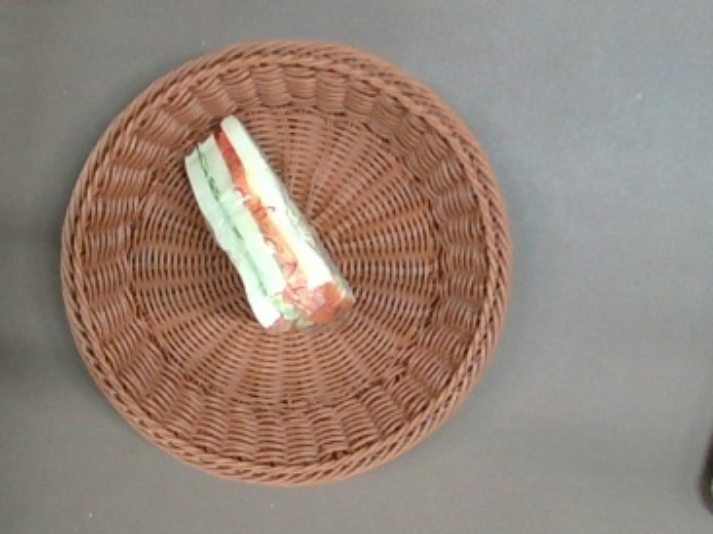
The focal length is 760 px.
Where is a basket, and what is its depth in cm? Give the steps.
Location: (419, 359)
Endpoints: (61, 263), (509, 263)
Apparent size = 509 - 61 = 448 px
Real size: about 29.1 cm
Distance from the camera = focal length * real size / apparent size = 760 * 29.1 / 448 = 49.4 cm
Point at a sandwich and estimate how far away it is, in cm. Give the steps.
Location: (265, 221)
Endpoints: (224, 252), (295, 207)
Apparent size = sqrt((295 - 224)^2 + (252 - 207)^2) = 84 px
Real size: about 4.9 cm
Distance from the camera = focal length * real size / apparent size = 760 * 4.9 / 84 = 44.3 cm
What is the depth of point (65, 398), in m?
0.568
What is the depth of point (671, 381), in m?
0.562
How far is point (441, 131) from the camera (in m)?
0.472
